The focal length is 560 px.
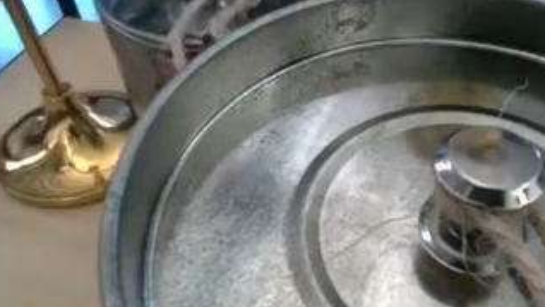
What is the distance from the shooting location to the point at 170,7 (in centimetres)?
16.9

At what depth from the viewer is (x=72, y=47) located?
317mm

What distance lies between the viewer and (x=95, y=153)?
23.7 cm

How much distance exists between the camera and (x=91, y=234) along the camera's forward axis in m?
0.220

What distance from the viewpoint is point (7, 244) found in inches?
8.68

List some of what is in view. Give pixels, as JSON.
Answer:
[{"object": "squat silver candle stick holder", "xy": [468, 228]}]

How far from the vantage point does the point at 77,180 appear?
23.2 cm

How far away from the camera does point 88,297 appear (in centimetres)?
19.9

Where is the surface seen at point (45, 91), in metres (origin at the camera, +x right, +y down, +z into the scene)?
(-0.085, -0.023, 0.234)

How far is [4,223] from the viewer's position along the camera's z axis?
8.98 inches

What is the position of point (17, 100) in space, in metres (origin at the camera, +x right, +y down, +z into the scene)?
(-0.117, -0.024, 0.286)

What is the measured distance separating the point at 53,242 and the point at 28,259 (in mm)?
10
